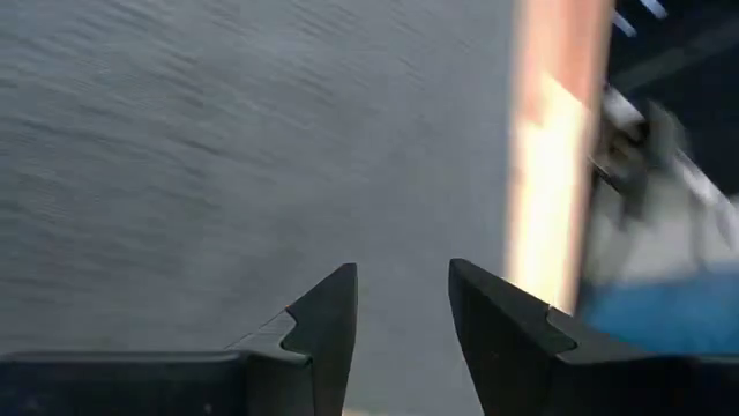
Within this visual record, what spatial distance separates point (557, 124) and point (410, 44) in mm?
133

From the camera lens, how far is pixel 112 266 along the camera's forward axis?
13.7cm

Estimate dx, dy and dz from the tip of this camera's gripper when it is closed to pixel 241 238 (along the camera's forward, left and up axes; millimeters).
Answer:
(51, 66, 7)

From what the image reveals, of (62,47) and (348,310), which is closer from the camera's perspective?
(348,310)

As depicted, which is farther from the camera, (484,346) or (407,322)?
(407,322)

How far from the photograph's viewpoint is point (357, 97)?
201 mm

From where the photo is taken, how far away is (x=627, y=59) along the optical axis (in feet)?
1.147

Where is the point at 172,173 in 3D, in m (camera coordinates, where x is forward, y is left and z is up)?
(0.153, 0.082, 0.015)

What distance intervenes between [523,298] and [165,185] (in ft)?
0.457

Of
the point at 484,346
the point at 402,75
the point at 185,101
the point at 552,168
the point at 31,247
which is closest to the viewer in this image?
the point at 484,346

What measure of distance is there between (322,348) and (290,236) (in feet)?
0.376

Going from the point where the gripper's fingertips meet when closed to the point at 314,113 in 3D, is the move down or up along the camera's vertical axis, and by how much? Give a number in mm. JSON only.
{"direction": "up", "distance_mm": 68}

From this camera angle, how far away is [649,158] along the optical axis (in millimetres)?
254

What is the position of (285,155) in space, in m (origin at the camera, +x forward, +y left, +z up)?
(0.177, 0.041, 0.026)

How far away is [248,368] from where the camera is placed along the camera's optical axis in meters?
0.034

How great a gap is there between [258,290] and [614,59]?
0.368m

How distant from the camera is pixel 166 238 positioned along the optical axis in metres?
0.147

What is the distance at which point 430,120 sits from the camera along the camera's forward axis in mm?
223

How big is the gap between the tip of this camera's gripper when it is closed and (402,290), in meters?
0.086

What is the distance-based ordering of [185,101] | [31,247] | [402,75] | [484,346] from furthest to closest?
[402,75]
[185,101]
[31,247]
[484,346]

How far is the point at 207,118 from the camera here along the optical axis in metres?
0.163

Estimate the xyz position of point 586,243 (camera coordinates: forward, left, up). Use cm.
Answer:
(27.0, -15.5, -2.3)

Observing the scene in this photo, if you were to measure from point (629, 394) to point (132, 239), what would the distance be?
0.516ft

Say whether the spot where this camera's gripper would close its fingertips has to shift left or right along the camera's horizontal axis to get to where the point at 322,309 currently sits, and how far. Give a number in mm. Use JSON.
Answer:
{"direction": "left", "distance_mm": 20}

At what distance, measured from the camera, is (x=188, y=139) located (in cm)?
15.8

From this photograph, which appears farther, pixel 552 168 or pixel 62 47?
pixel 552 168

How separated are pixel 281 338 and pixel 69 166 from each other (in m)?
0.129
